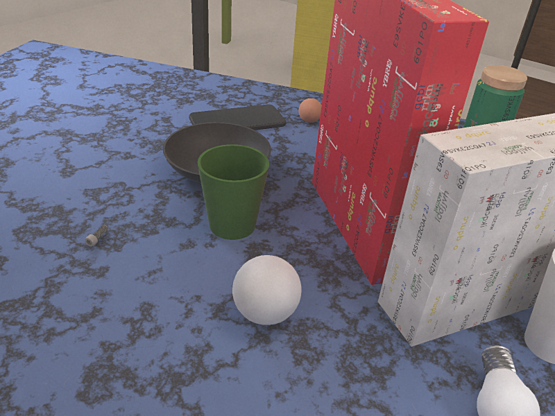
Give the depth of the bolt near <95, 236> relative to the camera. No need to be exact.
Looks like 589 millimeters.
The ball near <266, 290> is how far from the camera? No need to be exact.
471 millimeters.
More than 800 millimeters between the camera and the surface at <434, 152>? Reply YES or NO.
NO.
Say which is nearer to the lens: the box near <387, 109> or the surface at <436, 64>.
The surface at <436, 64> sits closer.
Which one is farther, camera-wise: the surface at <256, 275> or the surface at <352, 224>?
That's the surface at <352, 224>.
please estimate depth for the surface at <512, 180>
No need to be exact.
Around 409 millimeters.
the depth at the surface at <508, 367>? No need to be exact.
It's 446 millimeters away.
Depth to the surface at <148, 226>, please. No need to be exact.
623 millimeters from the camera.
